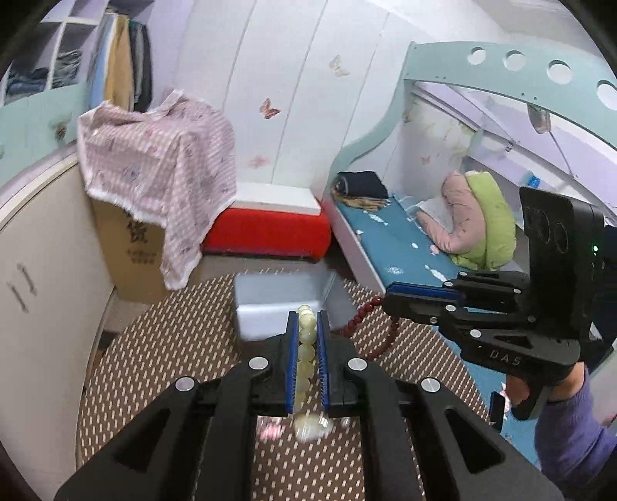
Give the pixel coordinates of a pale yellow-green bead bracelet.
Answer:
(305, 347)

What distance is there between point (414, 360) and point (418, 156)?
66.79 inches

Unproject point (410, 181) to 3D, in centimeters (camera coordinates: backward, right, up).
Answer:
(-170.5, 80.2, 60.8)

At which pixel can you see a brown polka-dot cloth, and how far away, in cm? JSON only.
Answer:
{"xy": [162, 347], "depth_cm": 24.3}

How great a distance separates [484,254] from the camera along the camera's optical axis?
1163mm

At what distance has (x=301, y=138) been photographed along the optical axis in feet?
4.520

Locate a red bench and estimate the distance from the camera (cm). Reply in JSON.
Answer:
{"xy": [266, 231], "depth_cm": 135.5}

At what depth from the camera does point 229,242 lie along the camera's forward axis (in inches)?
52.83

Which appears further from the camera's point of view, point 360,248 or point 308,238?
point 308,238

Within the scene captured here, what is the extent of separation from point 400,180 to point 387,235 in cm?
69.3

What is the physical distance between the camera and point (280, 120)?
1.274 meters

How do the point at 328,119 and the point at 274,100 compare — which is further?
the point at 328,119

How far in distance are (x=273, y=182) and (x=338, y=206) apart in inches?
18.35

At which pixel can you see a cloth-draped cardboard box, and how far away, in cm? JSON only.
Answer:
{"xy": [154, 185], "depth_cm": 62.3}

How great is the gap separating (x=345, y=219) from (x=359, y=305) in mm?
989

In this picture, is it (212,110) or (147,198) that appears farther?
(212,110)

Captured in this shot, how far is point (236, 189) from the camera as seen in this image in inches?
49.79

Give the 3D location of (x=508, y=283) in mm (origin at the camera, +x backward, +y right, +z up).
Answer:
(-145, 163, -21)

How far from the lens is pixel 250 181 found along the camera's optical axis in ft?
4.880

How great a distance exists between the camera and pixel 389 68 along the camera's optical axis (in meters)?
1.118

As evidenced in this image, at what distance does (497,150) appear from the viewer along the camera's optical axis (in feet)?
4.418

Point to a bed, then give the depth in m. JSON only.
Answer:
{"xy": [404, 239], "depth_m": 1.293}
